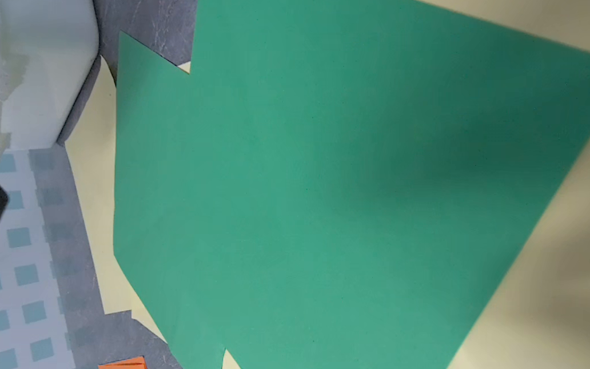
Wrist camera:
**Say the depth of the surface at (421, 366). Use mm. Answer in JSON.**
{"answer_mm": 131}

**Say the depth of the surface at (191, 273). Use mm. Answer in JSON.**
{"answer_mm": 261}

**Say the depth of the surface at (230, 325). Use mm. Answer in JSON.**
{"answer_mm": 229}

**Say the depth of the surface at (423, 170). Use mm. Answer in JSON.**
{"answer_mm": 128}

